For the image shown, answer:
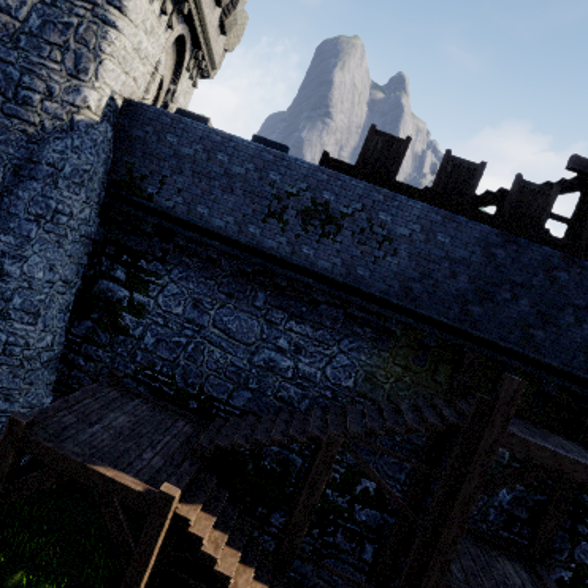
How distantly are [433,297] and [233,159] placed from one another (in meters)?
6.19

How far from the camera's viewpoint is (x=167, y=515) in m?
8.53

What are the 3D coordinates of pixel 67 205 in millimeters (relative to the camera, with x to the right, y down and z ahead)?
(-5534, -2182, 11828)

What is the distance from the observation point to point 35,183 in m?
11.6

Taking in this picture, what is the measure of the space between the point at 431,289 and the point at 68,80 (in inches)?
405

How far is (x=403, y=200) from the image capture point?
12.8m

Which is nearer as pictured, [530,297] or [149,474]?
[149,474]

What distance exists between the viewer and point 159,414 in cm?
1196

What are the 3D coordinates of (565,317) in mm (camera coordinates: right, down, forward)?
(6374, 503, 12633)

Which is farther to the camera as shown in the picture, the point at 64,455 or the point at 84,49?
the point at 84,49

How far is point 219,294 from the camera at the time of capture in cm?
1383

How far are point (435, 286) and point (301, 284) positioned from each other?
336 centimetres

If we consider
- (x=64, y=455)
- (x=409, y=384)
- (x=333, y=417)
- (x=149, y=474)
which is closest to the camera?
(x=64, y=455)

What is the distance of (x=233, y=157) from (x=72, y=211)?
4.32m

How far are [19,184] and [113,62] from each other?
379cm

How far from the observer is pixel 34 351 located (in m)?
12.1

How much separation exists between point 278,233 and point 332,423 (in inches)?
197

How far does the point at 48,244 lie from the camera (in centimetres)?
1179

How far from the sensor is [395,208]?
12.8m

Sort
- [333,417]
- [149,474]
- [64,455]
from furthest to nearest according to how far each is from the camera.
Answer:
[333,417], [149,474], [64,455]

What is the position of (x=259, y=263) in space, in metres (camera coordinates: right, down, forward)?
(-0.95, -0.83, 13.25)

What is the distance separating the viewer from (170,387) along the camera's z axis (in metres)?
14.1

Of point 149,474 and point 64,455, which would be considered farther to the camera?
point 149,474
